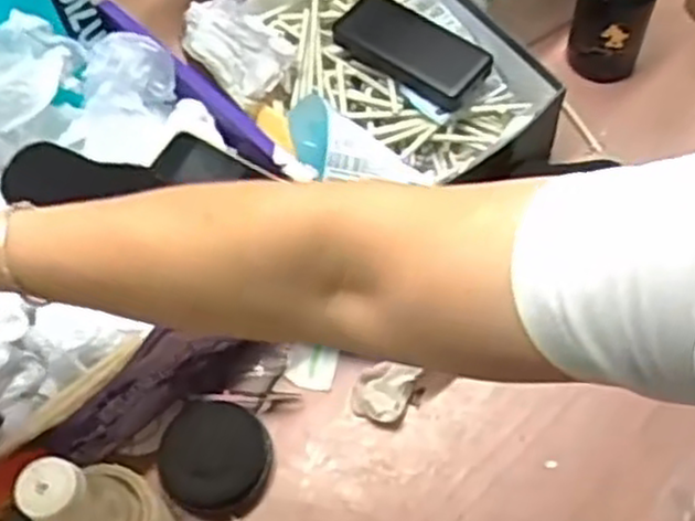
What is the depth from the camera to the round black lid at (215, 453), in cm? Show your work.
Edge pixels: (215, 399), (215, 520)
True span parallel to the image plane ≈ 10.3 cm
Span in the image = 520 - 399 = 121 px
Focal length ≈ 840 px
Depth = focal length · true span / span in the image = 840 · 10.3 / 121 = 71.5 cm
